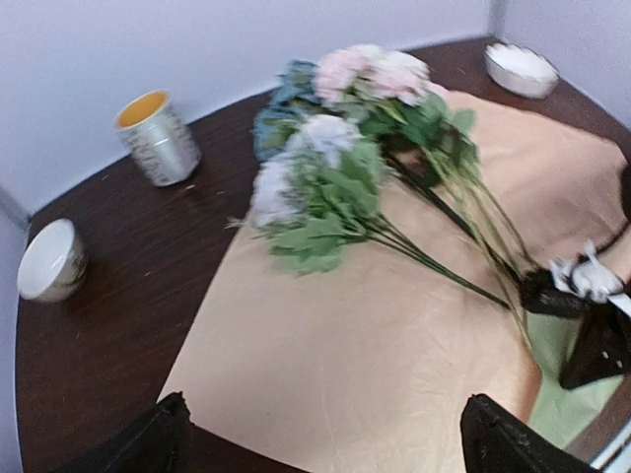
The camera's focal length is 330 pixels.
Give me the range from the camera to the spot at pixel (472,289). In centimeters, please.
Around 31.2cm.

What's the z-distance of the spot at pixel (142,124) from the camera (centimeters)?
Roughly 35.3cm.

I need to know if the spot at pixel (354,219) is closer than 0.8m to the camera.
Yes.

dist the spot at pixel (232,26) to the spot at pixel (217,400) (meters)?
Estimated: 0.558m.

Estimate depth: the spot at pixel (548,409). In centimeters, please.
Maybe 23.4cm.

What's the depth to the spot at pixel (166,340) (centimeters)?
The spot at pixel (166,340) sits about 31.9cm away.

